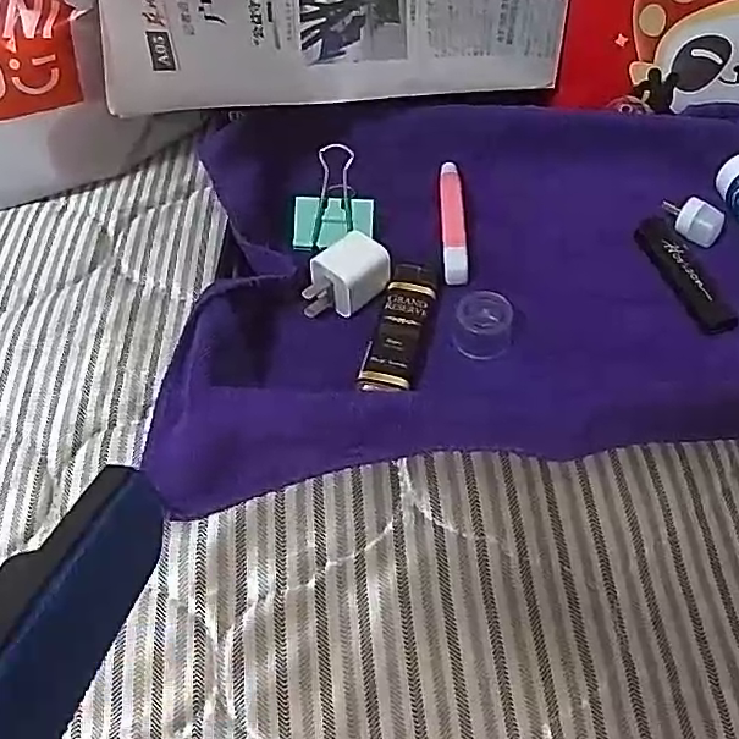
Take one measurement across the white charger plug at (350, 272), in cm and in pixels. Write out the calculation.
Physical size ≈ 4.5 cm
Endpoints: (304, 304), (385, 249)
Size in pixels = √((385 - 304)² + (304 - 249)²) = 98 px
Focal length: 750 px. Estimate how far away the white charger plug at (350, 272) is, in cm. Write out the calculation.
Depth = focal length × physical size / size in pixels = 750 × 4.5 / 98 = 34.4 cm
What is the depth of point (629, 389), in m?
0.297
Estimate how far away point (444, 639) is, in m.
0.252
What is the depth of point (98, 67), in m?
0.336
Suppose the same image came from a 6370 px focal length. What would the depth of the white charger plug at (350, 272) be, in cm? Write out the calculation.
Depth = focal length × physical size / size in pixels = 6370 × 4.5 / 98 = 292.5 cm
